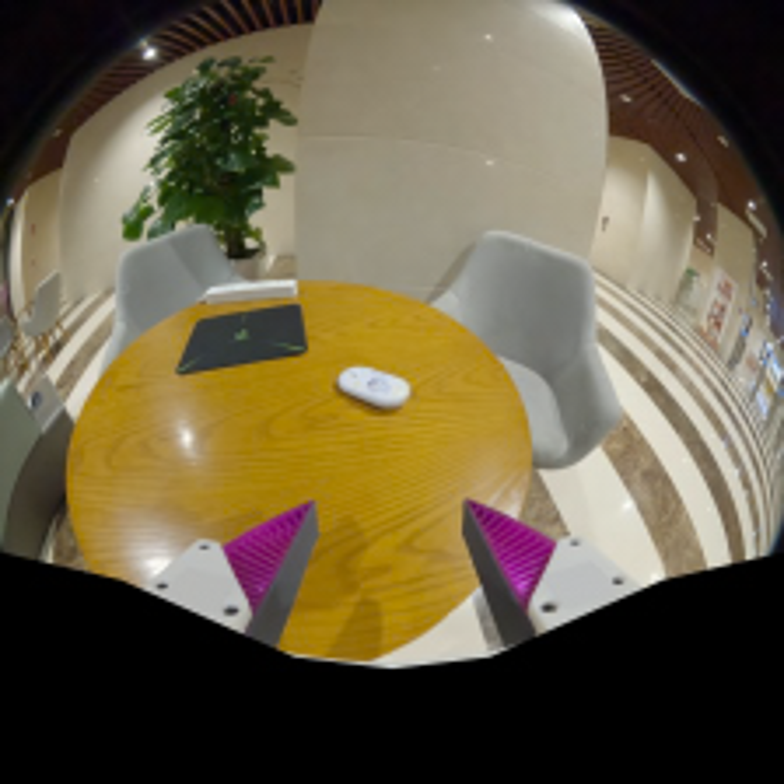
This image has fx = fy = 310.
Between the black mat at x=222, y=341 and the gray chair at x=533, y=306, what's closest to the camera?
The black mat.

